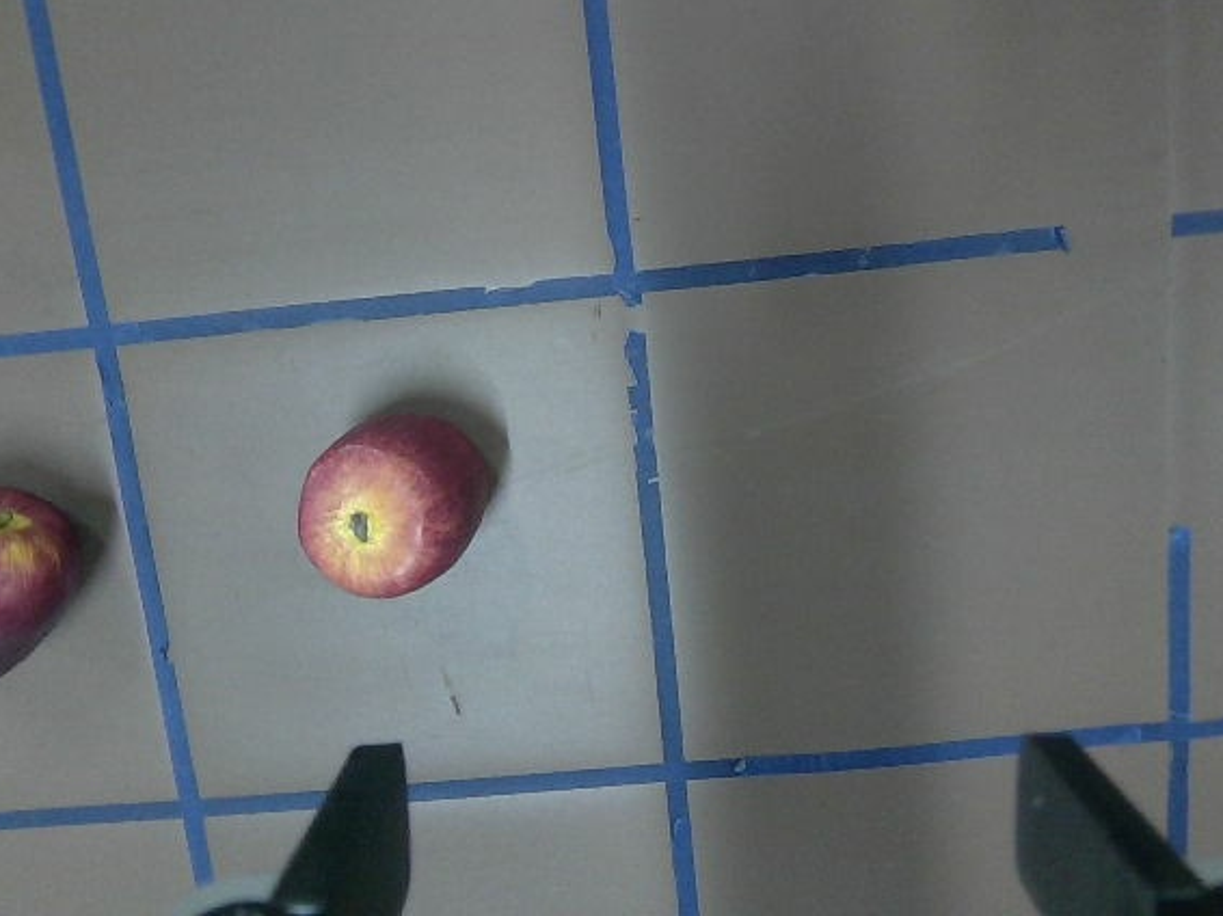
Side to side, the width of the dark maroon-red apple at [394, 500] is about 83 millimetres.
